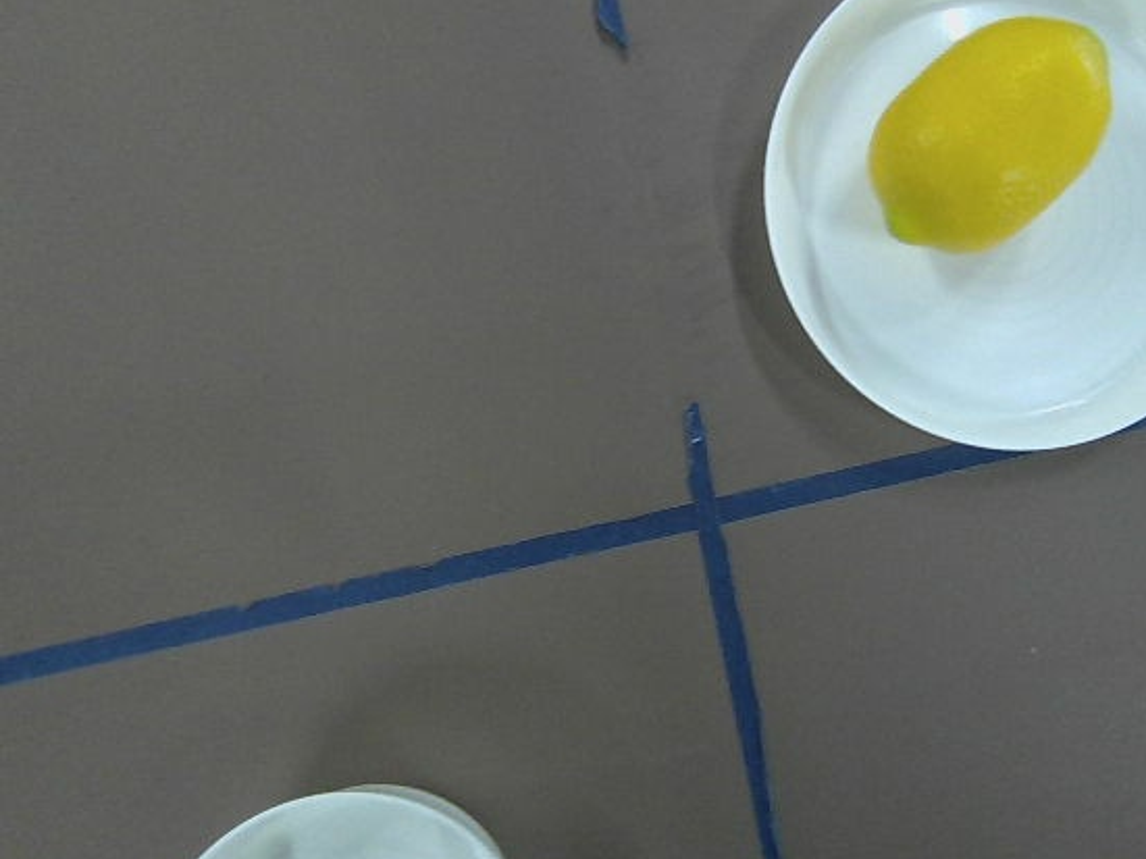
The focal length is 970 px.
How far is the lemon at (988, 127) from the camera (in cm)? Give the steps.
Real size ≈ 6.5 cm
Edges: (932, 65), (1053, 198)
Apparent size = √((1053 − 932)² + (198 − 65)²) = 180 px
Distance from the camera = focal length × real size / apparent size = 970 × 6.5 / 180 = 35.0 cm
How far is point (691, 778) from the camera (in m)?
0.365
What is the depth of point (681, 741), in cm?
36.6
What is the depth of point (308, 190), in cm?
36.5
